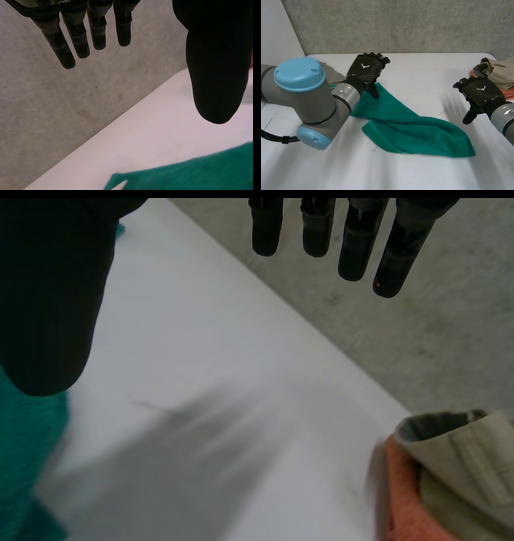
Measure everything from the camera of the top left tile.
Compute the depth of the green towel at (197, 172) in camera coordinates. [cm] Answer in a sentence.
Relative to the camera, the green towel at (197, 172) sits at a depth of 24.1 centimetres.
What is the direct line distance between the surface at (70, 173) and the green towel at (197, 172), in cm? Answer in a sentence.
As the crow flies, the surface at (70, 173) to the green towel at (197, 172) is 35.4 centimetres.
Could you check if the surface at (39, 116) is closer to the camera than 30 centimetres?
No
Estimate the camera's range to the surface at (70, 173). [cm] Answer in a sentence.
The distance between the lens and the surface at (70, 173) is 44.3 centimetres.
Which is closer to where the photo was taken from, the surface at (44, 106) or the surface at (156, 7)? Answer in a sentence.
Between the surface at (44, 106) and the surface at (156, 7), the lens is nearest to the surface at (44, 106).
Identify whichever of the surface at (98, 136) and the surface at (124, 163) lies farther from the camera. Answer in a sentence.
For the surface at (98, 136) versus the surface at (124, 163), the deeper object is the surface at (98, 136).
